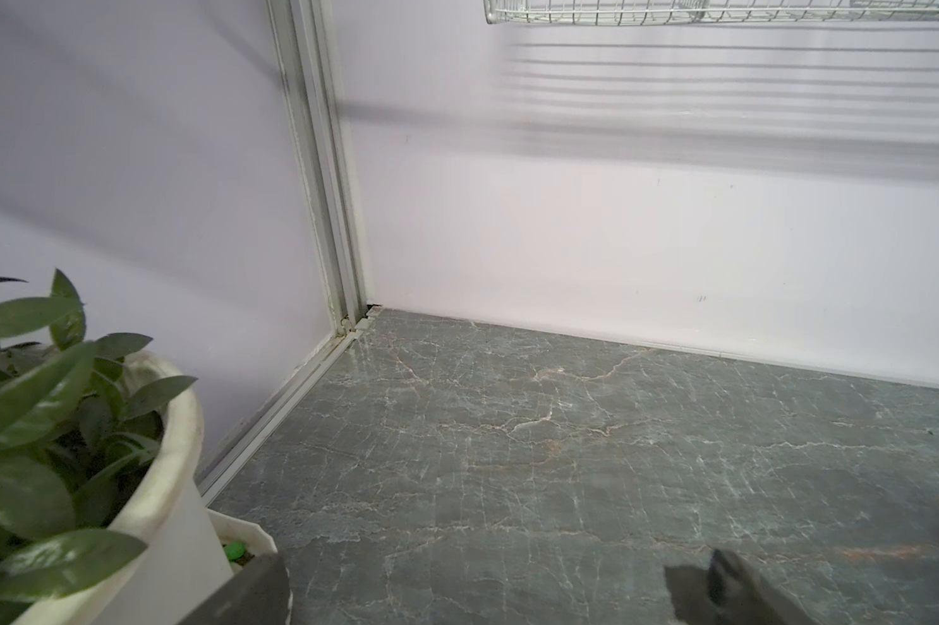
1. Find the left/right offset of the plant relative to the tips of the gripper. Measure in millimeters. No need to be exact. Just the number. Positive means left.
106
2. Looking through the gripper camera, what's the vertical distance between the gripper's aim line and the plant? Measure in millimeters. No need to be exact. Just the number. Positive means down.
-26
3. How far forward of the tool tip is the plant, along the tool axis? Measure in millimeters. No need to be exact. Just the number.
14
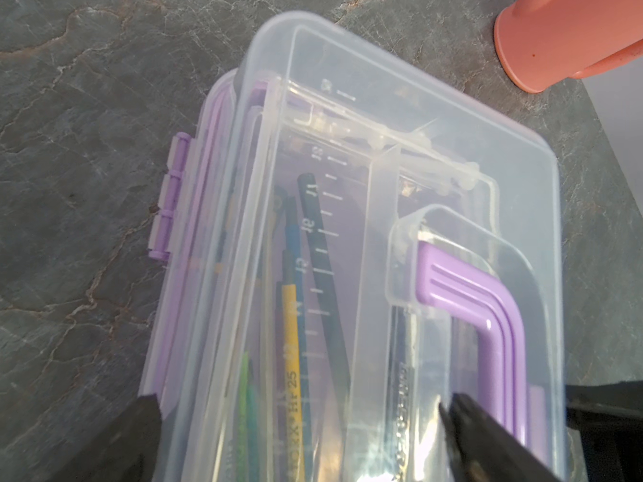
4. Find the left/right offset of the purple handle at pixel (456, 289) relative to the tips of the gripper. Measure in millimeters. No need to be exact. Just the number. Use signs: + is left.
-51
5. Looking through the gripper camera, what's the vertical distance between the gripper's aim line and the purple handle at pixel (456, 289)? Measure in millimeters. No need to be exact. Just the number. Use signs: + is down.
-27
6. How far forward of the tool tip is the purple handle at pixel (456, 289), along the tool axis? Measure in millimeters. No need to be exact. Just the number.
21
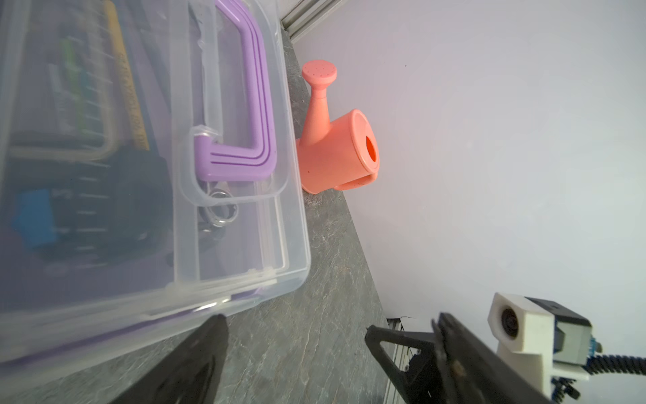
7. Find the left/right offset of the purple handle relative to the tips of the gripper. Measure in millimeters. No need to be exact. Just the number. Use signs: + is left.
58
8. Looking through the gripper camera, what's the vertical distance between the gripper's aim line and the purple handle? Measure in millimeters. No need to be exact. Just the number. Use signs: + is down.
-47
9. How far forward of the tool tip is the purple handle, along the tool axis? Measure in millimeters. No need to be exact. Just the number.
61
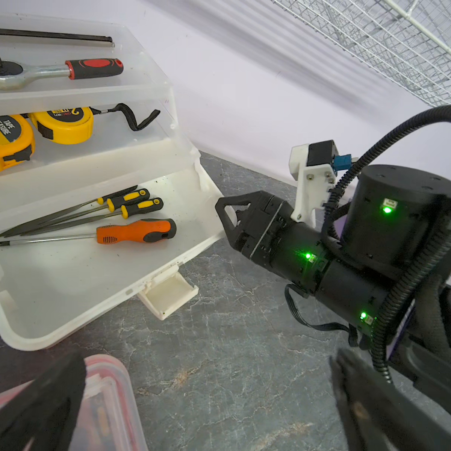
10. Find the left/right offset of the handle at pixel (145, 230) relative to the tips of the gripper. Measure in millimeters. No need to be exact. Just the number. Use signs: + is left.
73
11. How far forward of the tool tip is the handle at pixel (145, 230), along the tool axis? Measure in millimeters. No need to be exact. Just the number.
225
